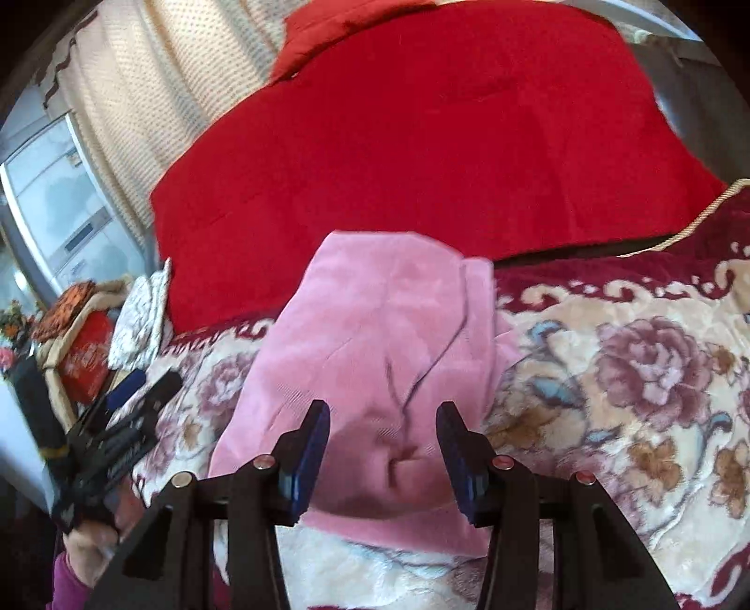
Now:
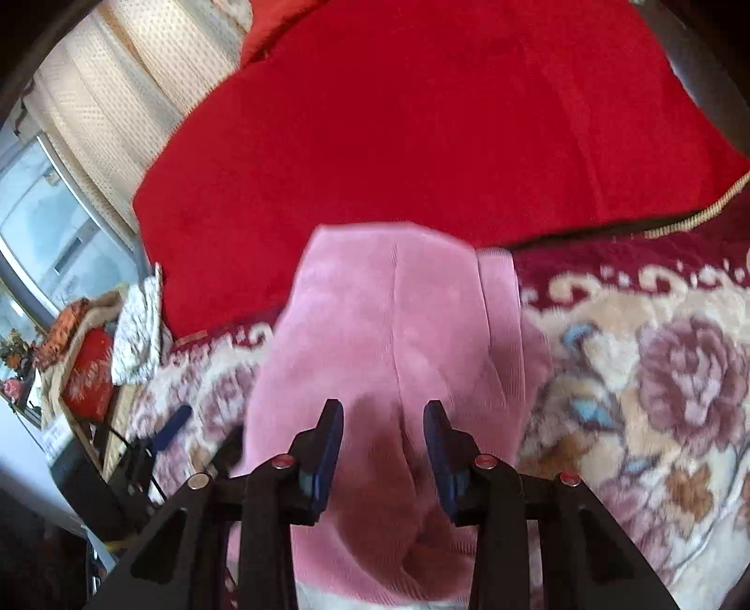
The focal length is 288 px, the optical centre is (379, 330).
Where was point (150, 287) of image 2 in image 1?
[157, 280]
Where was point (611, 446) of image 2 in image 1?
[573, 419]
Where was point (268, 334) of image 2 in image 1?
[271, 327]
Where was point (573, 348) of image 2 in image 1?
[539, 339]
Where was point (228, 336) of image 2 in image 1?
[232, 328]
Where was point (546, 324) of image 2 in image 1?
[517, 321]
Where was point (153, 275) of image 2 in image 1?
[161, 269]
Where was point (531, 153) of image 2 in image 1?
[515, 181]
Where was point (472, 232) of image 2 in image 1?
[459, 248]
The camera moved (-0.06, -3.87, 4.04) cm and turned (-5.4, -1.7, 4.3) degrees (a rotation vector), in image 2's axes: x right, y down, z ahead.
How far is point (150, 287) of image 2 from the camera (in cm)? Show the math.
Same point in image 1: (157, 280)
Lens distortion: too large to triangulate
Estimated depth ≈ 66.3 cm
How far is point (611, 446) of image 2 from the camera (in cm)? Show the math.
Same point in image 1: (573, 419)
Lens distortion: too large to triangulate
Estimated depth ≈ 13.3 cm
